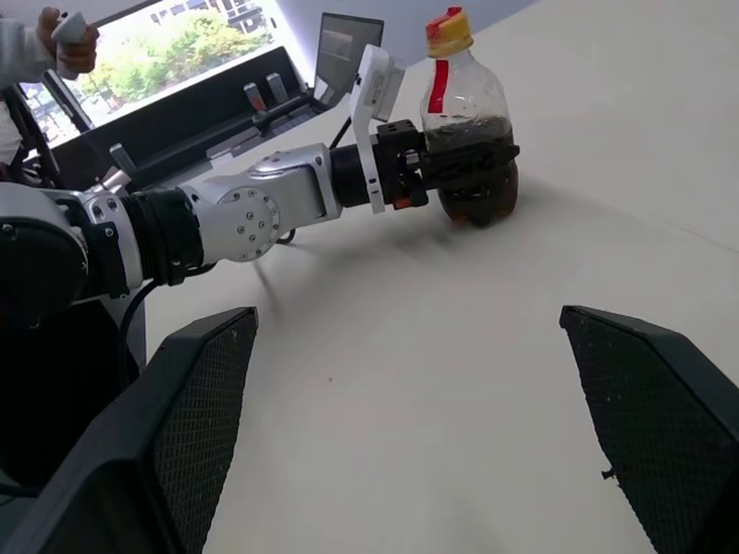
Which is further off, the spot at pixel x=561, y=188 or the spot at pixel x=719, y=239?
the spot at pixel x=561, y=188
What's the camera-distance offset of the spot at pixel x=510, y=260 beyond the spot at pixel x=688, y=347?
26.3 cm
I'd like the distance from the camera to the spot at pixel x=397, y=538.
21.5 cm
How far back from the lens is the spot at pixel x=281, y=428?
28.8 cm
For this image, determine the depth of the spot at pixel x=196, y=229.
31.1 cm
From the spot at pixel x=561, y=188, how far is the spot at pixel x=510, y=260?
9.4 cm
